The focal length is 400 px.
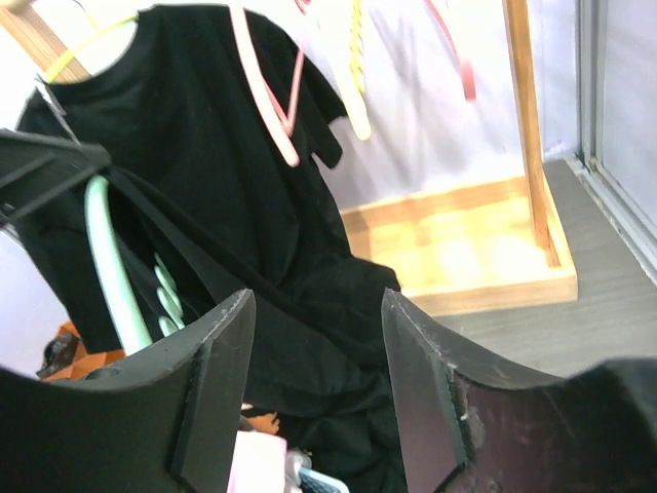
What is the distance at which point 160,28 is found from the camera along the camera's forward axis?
0.49 meters

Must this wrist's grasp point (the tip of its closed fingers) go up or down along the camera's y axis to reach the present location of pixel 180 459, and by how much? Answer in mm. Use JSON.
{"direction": "down", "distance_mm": 22}

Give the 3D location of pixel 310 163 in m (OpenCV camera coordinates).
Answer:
(-0.019, -0.133, 0.613)

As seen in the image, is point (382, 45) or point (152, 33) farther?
point (382, 45)

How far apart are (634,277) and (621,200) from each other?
6.95 inches

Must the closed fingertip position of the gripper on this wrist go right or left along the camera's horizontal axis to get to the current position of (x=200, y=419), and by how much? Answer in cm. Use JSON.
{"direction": "left", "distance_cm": 2.5}

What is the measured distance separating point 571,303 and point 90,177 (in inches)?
22.02

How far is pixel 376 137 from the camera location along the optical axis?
0.75 m

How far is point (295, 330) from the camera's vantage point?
0.42 m

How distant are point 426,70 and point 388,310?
0.63 metres

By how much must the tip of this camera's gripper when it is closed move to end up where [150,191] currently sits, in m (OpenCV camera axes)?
(-0.136, -0.066, 0.172)

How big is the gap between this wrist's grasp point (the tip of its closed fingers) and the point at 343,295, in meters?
0.45

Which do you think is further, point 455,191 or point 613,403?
point 455,191

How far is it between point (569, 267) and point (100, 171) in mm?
522

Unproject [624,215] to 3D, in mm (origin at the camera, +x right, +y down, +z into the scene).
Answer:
(454, -54, 600)

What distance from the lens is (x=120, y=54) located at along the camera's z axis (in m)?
0.47

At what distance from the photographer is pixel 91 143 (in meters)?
0.48

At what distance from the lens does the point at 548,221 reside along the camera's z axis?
555 millimetres

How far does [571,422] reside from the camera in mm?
42

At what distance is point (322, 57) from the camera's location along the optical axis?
65.9 cm

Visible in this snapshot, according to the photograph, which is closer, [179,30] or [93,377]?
[93,377]

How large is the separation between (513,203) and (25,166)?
26.22 inches

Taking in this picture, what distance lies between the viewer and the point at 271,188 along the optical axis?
604mm

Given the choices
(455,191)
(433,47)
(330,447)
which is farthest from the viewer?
(455,191)

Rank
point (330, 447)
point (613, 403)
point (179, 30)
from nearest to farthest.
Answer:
point (613, 403), point (330, 447), point (179, 30)

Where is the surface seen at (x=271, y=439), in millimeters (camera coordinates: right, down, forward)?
(-51, 185, 395)

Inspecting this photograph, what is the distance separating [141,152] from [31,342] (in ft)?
2.19
